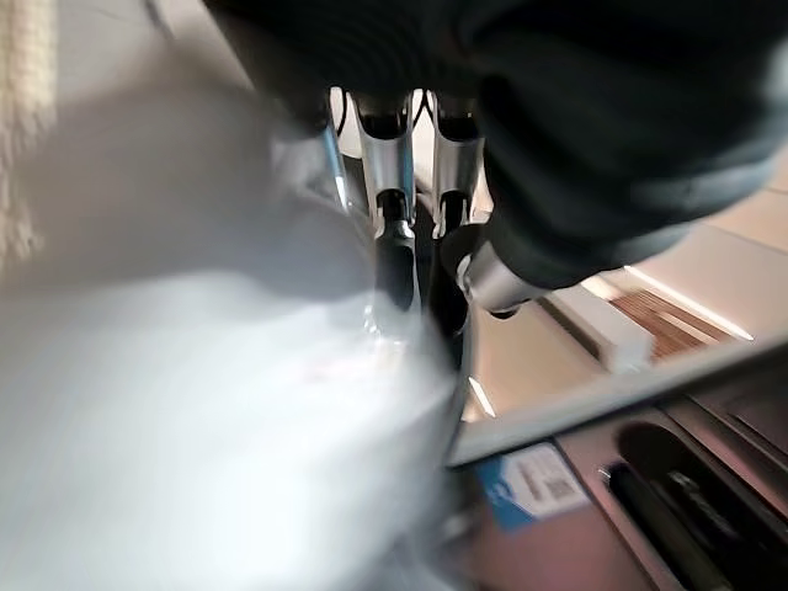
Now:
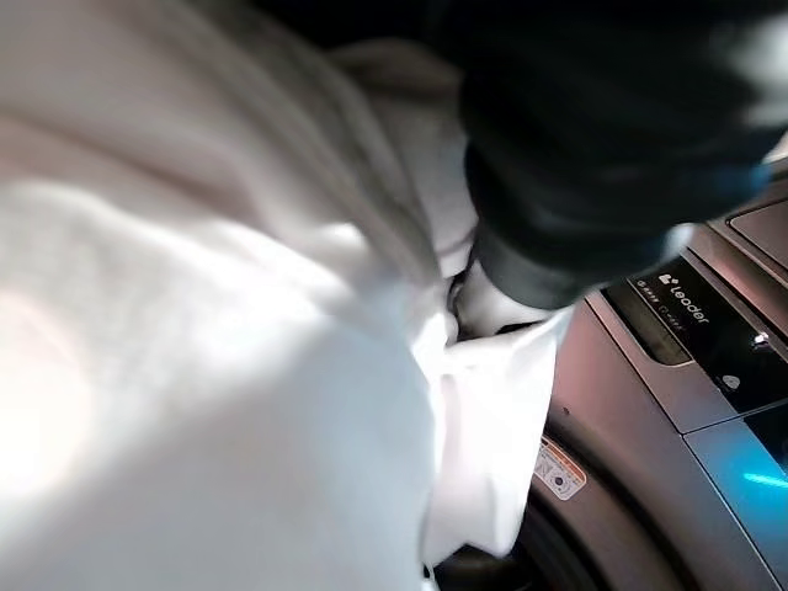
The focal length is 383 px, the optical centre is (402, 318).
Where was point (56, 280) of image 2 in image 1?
out of view
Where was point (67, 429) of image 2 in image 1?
out of view
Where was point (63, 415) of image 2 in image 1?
out of view
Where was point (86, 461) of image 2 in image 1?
out of view
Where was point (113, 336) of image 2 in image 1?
out of view
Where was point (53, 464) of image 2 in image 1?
out of view
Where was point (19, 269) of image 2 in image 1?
out of view
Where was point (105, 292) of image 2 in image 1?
out of view
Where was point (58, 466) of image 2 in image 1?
out of view
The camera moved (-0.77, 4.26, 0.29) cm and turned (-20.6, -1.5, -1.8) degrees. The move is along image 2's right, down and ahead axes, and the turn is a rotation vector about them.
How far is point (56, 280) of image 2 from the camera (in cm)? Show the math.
In image 1: out of view, so can't triangulate
Depth: about 7.7 cm
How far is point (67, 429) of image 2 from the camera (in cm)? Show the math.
In image 1: out of view, so can't triangulate
Depth: about 7.4 cm
